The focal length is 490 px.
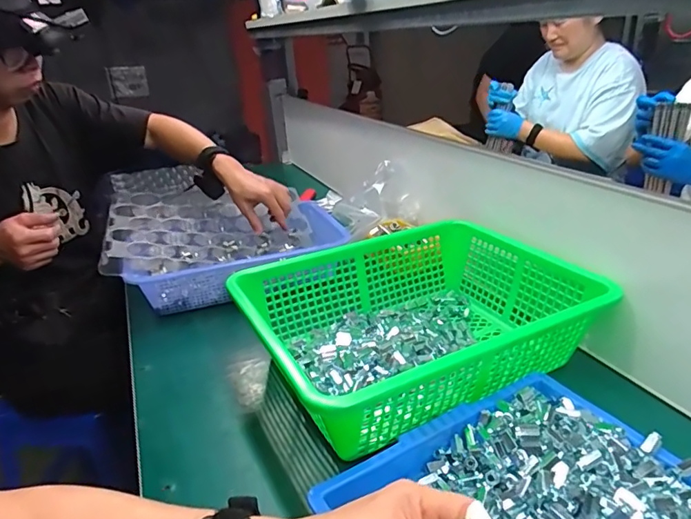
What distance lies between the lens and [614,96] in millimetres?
1367

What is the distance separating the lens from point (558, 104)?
1537mm

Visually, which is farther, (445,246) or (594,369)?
(445,246)

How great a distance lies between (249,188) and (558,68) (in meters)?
1.217

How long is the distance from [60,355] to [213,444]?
1.871 feet

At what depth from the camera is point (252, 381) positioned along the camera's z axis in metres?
0.621

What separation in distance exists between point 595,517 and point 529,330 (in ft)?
0.558

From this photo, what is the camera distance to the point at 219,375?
2.058 ft

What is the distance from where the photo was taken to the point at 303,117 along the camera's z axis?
163.0cm

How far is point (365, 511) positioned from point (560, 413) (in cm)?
25.0

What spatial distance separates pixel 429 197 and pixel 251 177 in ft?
1.099

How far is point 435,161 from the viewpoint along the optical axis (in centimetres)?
86.8

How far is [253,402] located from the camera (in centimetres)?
59.2

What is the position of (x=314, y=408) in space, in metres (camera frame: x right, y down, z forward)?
(-0.025, 0.124, 0.406)

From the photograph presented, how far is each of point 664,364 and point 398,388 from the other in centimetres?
33.5

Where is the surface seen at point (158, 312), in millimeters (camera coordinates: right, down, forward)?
(-291, 83, 761)

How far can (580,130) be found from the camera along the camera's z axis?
141.9 centimetres

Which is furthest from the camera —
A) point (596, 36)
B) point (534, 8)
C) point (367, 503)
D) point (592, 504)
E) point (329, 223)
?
point (596, 36)

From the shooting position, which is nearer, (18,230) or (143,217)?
(18,230)

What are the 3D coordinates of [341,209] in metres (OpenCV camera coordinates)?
(-0.008, -0.099, 0.970)

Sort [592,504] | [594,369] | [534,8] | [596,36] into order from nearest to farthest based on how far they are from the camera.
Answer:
1. [592,504]
2. [534,8]
3. [594,369]
4. [596,36]

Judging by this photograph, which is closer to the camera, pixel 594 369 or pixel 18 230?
pixel 594 369

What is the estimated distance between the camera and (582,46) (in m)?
1.445
